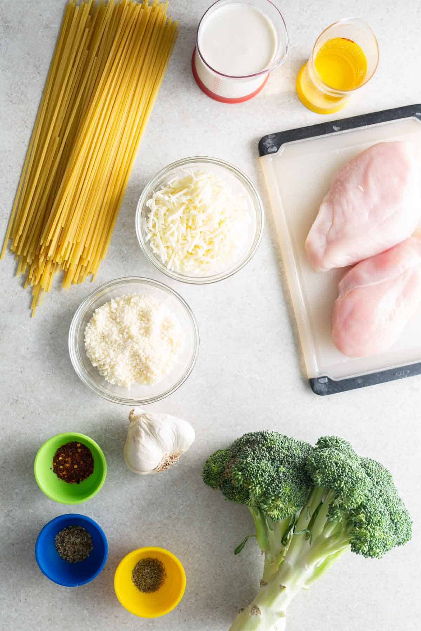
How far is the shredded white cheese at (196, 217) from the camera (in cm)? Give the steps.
Endpoints: (196, 171), (196, 276)
Real size ≈ 9.6 cm
Size in pixels = 276 − 171 = 105 px
Focal length ≈ 840 px
Distance from the camera = focal length × real size ÷ size in pixels = 840 × 9.6 ÷ 105 = 76.8 cm
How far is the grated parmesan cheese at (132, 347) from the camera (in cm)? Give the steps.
Endpoints: (83, 341), (181, 341)
Real size ≈ 9.1 cm
Size in pixels = 181 − 83 = 98 px
Distance from the camera = focal length × real size ÷ size in pixels = 840 × 9.1 ÷ 98 = 78.0 cm
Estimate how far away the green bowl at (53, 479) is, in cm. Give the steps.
Endpoints: (33, 468), (106, 468)
Real size ≈ 6.7 cm
Size in pixels = 106 − 33 = 73 px
Distance from the camera = focal length × real size ÷ size in pixels = 840 × 6.7 ÷ 73 = 77.1 cm
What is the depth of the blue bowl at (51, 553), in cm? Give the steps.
Endpoints: (34, 550), (108, 550)
Real size ≈ 6.7 cm
Size in pixels = 108 − 34 = 74 px
Distance from the camera = focal length × real size ÷ size in pixels = 840 × 6.7 ÷ 74 = 76.1 cm
